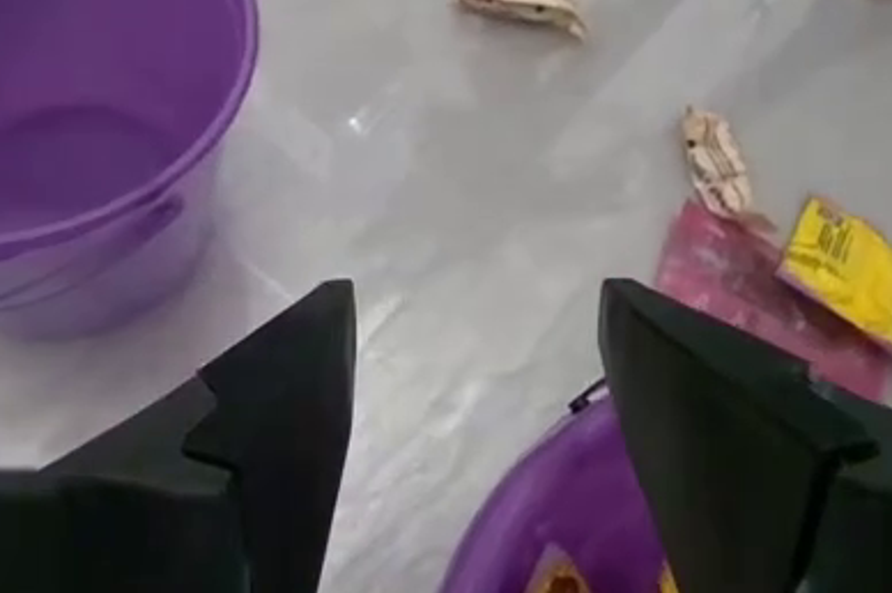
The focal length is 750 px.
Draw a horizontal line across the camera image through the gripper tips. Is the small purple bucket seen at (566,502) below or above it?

below

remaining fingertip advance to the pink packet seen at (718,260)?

around 22 centimetres

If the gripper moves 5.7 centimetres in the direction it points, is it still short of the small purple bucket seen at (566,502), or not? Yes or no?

no

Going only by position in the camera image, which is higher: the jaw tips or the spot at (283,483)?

the jaw tips

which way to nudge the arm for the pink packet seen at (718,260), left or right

right

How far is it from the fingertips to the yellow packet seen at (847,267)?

around 31 centimetres

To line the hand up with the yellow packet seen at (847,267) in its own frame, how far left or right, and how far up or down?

right 20 centimetres, down 10 centimetres

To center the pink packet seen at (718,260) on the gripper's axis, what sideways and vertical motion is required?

right 13 centimetres, down 9 centimetres

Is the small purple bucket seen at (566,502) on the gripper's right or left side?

right

